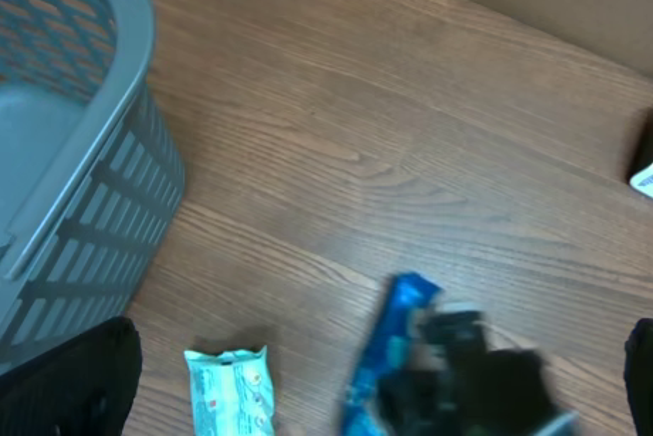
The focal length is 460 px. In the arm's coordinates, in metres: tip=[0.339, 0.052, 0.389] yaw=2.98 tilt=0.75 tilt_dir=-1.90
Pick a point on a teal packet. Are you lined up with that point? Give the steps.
Teal packet: pixel (227, 377)
Where the gripper would land if lowered straight down: (319, 321)
Offset right in the picture ≈ -0.081 m
Offset up in the picture ≈ -0.049 m
Picture right, in the arm's axes = (cos(yaw), sin(yaw)) = (cos(2.98), sin(2.98)) = (-0.987, 0.161)
Picture up, in the arm's axes = (-sin(yaw), cos(yaw)) = (-0.161, -0.987)
Move = offset right * picture right + offset up * picture up = -0.081 * (-0.987, 0.161) + (-0.049) * (-0.161, -0.987) = (0.088, 0.035) m
New position = tip + move = (0.339, 0.052) + (0.088, 0.035) = (0.427, 0.087) m
Distance to move = sqrt(0.088^2 + 0.035^2) = 0.095 m
Lined up (within 0.02 m)? 0.095 >= 0.02, so no
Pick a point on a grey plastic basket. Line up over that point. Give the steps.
Grey plastic basket: pixel (54, 178)
Where the gripper would land if lowered straight down: (319, 321)
Offset right in the picture ≈ -0.135 m
Offset up in the picture ≈ 0.067 m
Picture right, in the arm's axes = (cos(yaw), sin(yaw)) = (cos(2.98), sin(2.98)) = (-0.987, 0.161)
Picture up, in the arm's axes = (-sin(yaw), cos(yaw)) = (-0.161, -0.987)
Move = offset right * picture right + offset up * picture up = -0.135 * (-0.987, 0.161) + 0.067 * (-0.161, -0.987) = (0.122, -0.088) m
New position = tip + move = (0.339, 0.052) + (0.122, -0.088) = (0.461, -0.036) m
Distance to move = sqrt(0.122^2 + (-0.088)^2) = 0.150 m
Lined up to begin with (within 0.02 m)? 0.150 >= 0.02, so no
